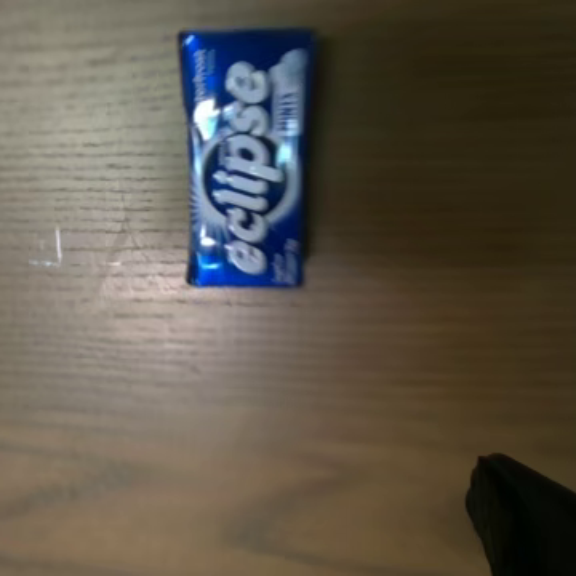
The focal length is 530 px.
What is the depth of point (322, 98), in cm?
16.9
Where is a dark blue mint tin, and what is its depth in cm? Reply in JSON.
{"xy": [245, 66], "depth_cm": 14.5}
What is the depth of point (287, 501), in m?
0.219
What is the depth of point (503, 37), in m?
0.160
